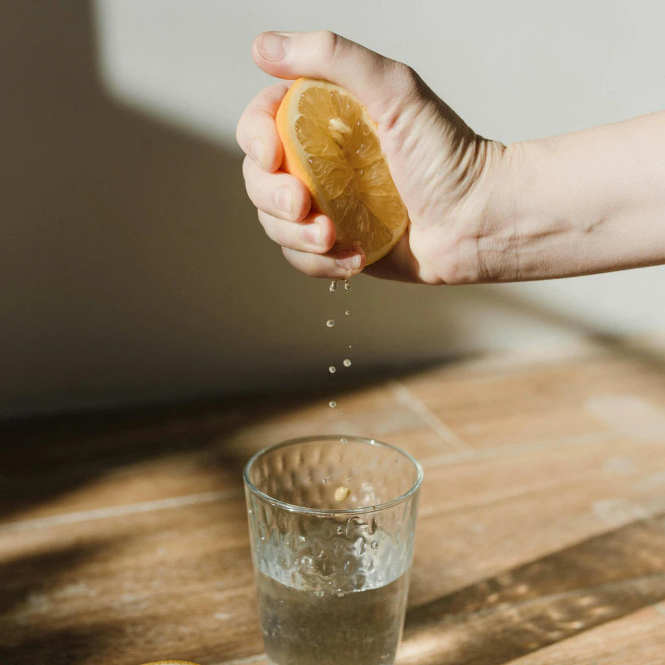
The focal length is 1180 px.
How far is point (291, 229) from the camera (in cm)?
61.7
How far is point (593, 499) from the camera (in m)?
0.747
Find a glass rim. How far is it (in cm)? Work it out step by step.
Pixel: (326, 510)
Opposite edges: (243, 475), (422, 478)
Span in the image = sqrt((422 - 243)^2 + (478 - 475)^2) = 179 px
Actual span ≈ 8.0 cm
Depth = focal length * actual span / span in the image = 1180 * 8.0 / 179 = 52.7 cm
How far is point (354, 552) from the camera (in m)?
0.535
